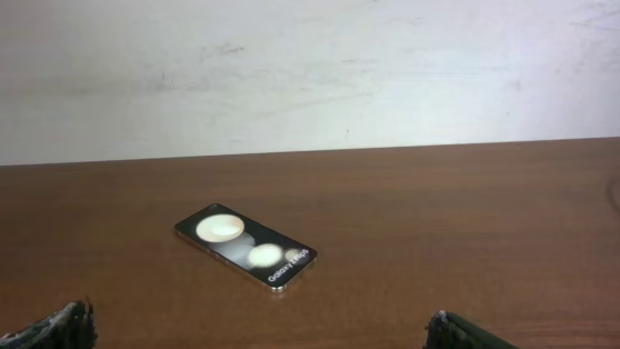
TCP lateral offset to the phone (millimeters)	21 left
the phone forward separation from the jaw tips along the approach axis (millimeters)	261
